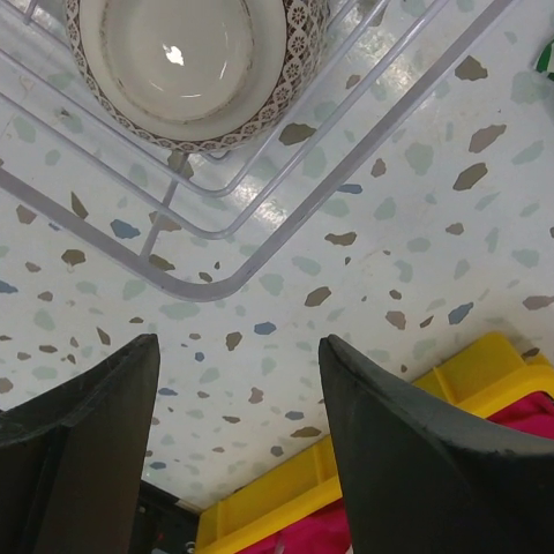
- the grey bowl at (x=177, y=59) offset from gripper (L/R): 2.1 centimetres left
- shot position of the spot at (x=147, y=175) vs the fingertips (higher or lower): higher
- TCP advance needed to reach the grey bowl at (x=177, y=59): 7.8 centimetres
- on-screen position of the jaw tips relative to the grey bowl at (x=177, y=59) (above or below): below
